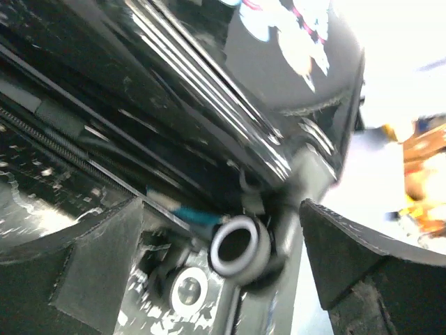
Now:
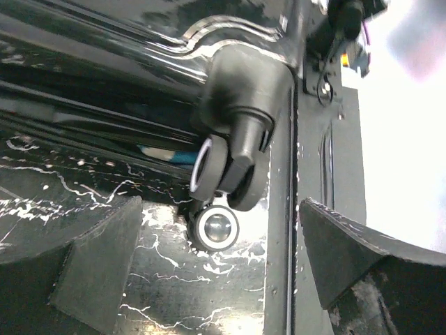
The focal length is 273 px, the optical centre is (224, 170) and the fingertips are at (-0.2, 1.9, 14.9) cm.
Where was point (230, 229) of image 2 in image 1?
[199, 295]
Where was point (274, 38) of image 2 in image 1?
[332, 153]
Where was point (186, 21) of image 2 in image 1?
[286, 115]
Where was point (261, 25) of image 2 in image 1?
[328, 138]
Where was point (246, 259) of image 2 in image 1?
[193, 325]
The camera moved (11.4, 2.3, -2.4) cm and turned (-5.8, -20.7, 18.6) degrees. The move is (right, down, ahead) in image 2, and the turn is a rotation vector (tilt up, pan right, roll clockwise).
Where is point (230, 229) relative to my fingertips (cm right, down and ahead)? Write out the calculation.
Same point in image 1: (199, 295)
Lens distortion: small
Corrected for the turn = (199, 295) rotated by (5.8, 20.7, -18.6) degrees = (335, 255)
Disparity in x = 335 - 230 = 105 px
Pixels from centre = 335 - 224 = 111 px
Depth = (focal length × move right - pixels from centre × move ahead) / disparity = (273 × 11.4 - 111 × (-2.4)) / 105 = (3112.2 - (-266.4)) / 105 = 3378.6 / 105 = 32.2 cm
Right of the camera = (x - centre x) × depth / focal length = (230 - 224) × 32.2 / 273 = 0.7 cm
Down from the camera = (y - centre y) × depth / focal length = (229 - 170) × 32.2 / 273 = 7.0 cm
From the fingertips = (right, down, depth) - fingertips = (0.7, 7.0, 32.2) - (-0.2, 1.9, 14.9) = (0.9, 5.1, 17.3) cm
Would closing now pinch that exact spot? no
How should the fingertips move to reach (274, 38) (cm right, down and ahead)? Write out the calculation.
Same point in image 1: (332, 153)
Lens distortion: small
Corrected for the turn = (332, 153) rotated by (5.8, 20.7, -18.6) degrees = (453, 55)
Disparity in x = 453 - 274 = 179 px
Pixels from centre = 453 - 224 = 229 px
Depth = (focal length × move right - pixels from centre × move ahead) / disparity = (273 × 11.4 - 229 × (-2.4)) / 179 = (3112.2 - (-549.6)) / 179 = 3661.8 / 179 = 20.5 cm
Right of the camera = (x - centre x) × depth / focal length = (274 - 224) × 20.5 / 273 = 3.8 cm
Down from the camera = (y - centre y) × depth / focal length = (38 - 170) × 20.5 / 273 = -9.9 cm
From the fingertips = (right, down, depth) - fingertips = (3.8, -9.9, 20.5) - (-0.2, 1.9, 14.9) = (4.0, -11.8, 5.6) cm
Would closing now pinch that exact spot? no
